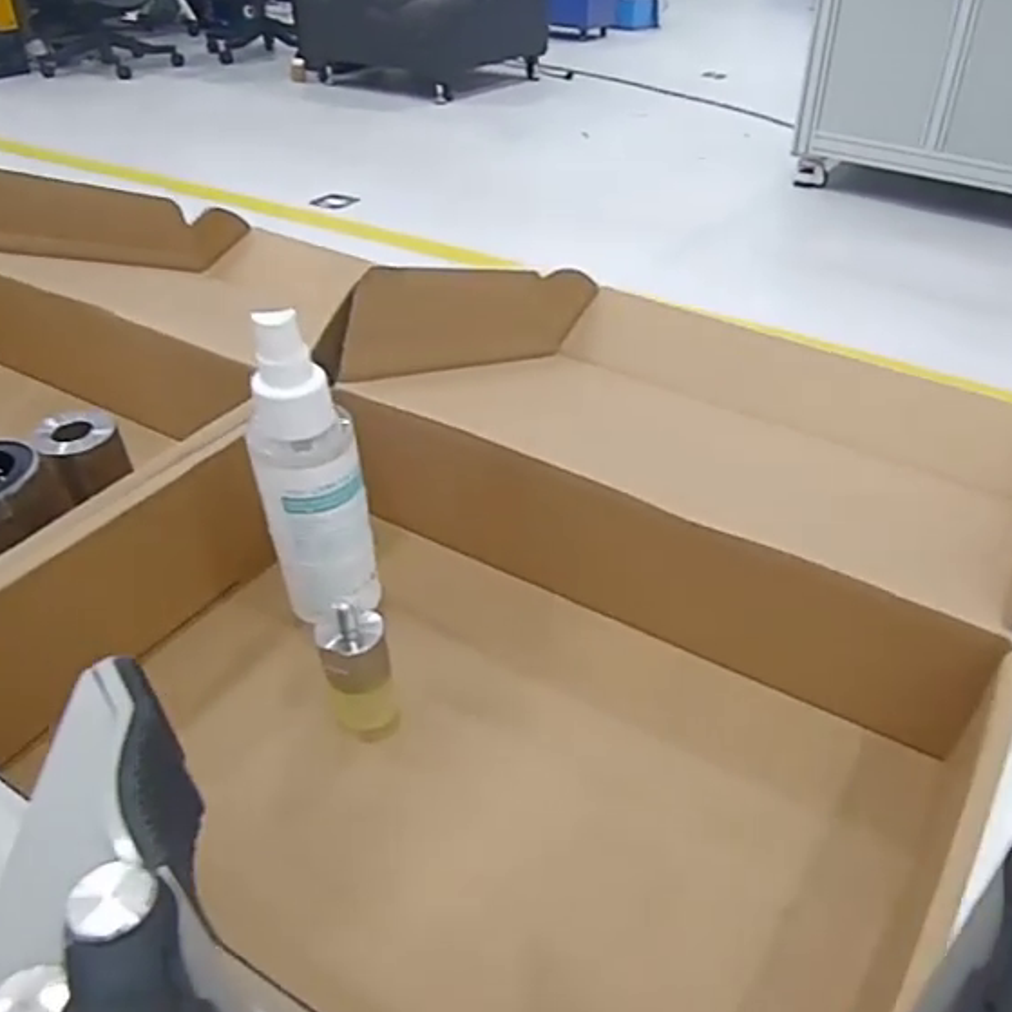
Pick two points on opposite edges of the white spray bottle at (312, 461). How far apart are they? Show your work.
Actual span ≈ 3.8 cm
Edges: (255, 474), (356, 452)
Span in pixels = √((356 - 255)² + (474 - 452)²) = 103 px
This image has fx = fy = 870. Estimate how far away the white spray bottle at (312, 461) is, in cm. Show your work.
Distance = focal length × actual span / span in pixels = 870 × 3.8 / 103 = 32.1 cm
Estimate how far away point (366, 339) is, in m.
0.418
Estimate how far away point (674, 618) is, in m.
0.381
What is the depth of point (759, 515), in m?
0.363
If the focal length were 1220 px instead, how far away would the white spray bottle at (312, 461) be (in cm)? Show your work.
Distance = focal length × actual span / span in pixels = 1220 × 3.8 / 103 = 45.0 cm
